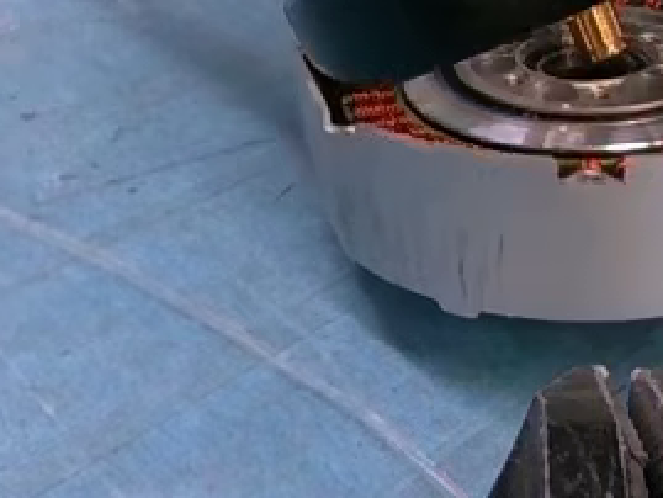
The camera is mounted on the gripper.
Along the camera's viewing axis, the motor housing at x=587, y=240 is 4.7 in out.
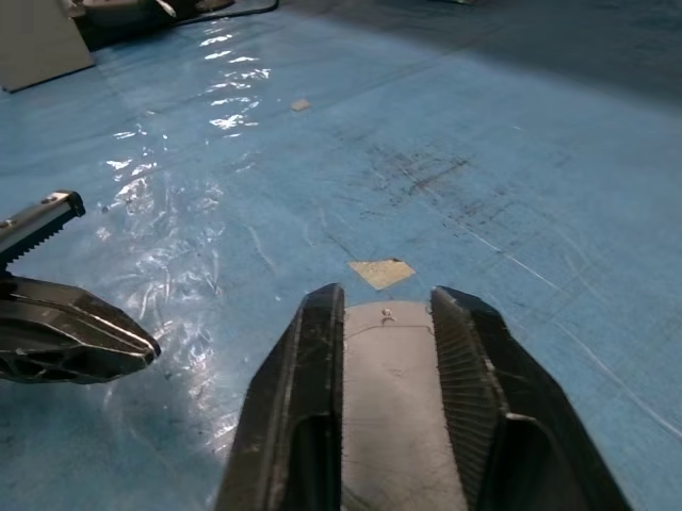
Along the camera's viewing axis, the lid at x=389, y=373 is 5.2 in out.
